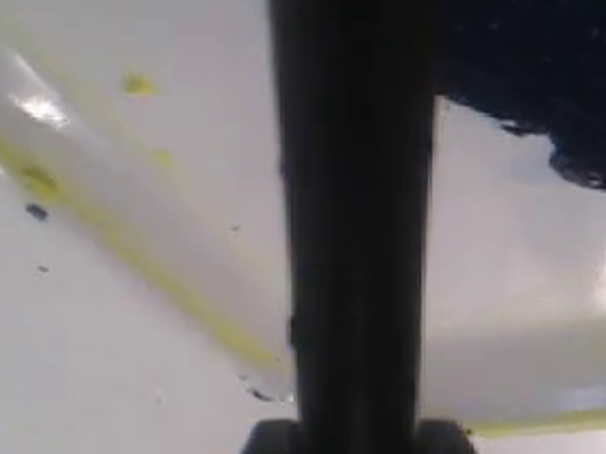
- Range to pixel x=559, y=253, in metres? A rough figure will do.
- 0.17 metres
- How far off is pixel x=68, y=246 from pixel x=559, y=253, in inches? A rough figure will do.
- 4 inches
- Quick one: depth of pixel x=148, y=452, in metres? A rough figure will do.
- 0.29 metres
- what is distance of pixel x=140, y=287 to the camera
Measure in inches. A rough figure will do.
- 8 inches
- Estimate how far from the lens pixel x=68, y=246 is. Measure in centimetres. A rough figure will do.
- 21 centimetres
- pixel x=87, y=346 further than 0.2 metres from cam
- yep
